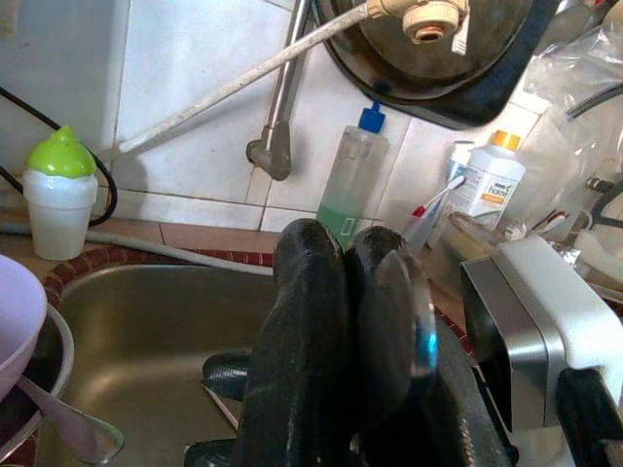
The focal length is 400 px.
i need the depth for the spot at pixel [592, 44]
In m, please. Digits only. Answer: 0.587
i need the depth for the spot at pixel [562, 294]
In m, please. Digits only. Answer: 0.106
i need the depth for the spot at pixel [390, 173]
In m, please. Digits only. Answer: 0.606
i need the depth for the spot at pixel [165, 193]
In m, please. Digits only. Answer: 0.463
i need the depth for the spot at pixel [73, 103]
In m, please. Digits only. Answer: 0.383
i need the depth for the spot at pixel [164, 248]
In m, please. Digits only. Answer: 0.409
